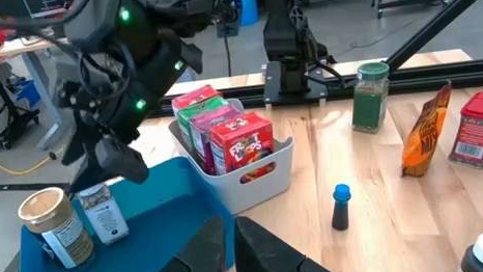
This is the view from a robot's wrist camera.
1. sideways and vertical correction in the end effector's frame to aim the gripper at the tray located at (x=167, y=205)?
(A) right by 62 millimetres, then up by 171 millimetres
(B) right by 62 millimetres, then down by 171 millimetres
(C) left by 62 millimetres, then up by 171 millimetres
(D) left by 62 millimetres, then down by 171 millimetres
(D)
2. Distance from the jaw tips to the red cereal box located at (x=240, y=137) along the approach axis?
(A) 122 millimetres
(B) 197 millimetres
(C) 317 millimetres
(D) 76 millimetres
(C)
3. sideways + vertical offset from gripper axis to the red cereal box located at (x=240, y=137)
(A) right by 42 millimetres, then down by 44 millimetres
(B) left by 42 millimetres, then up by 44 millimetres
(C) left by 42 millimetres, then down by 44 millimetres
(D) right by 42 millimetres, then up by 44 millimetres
(A)
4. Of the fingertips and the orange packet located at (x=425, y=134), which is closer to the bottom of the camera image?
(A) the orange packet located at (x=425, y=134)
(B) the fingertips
(B)
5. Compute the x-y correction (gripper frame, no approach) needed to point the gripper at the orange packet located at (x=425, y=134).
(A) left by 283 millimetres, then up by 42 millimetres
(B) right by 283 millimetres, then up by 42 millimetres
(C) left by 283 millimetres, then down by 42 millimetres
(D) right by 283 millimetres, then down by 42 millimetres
(D)
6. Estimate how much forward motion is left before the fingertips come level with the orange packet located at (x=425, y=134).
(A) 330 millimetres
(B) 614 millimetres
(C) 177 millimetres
(A)
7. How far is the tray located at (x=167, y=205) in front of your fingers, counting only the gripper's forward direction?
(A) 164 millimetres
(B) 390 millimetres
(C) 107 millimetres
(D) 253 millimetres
(B)
